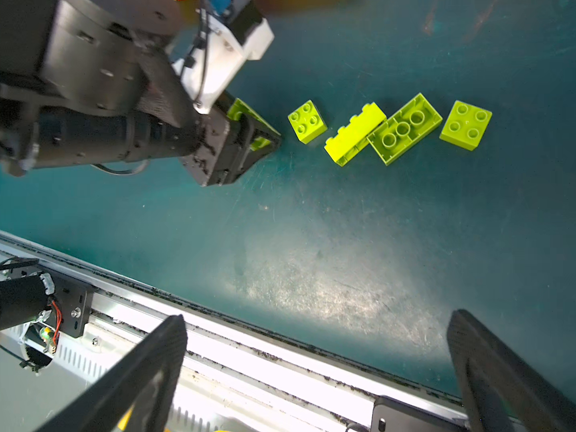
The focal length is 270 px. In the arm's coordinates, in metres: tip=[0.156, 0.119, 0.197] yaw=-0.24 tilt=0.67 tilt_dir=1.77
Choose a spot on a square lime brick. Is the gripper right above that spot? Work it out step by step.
Square lime brick: at (463, 132)
Going straight down, the gripper lands at: (371, 264)
Gap right in the image ~ 0.087 m
Gap up in the image ~ 0.117 m
Image right, in the arm's axes = (cos(yaw), sin(yaw)) = (cos(-0.24), sin(-0.24)) = (0.971, -0.238)
Image up, in the arm's axes = (-sin(yaw), cos(yaw)) = (0.238, 0.971)
Move = gap right * image right + gap up * image up = 0.087 * (0.971, -0.238) + 0.117 * (0.238, 0.971) = (0.112, 0.093) m
Target = tip + move = (0.156, 0.119) + (0.112, 0.093) = (0.268, 0.212) m
Distance to move = sqrt(0.112**2 + 0.093**2) = 0.146 m
Lined up (within 0.02 m)? 0.146 >= 0.02, so no
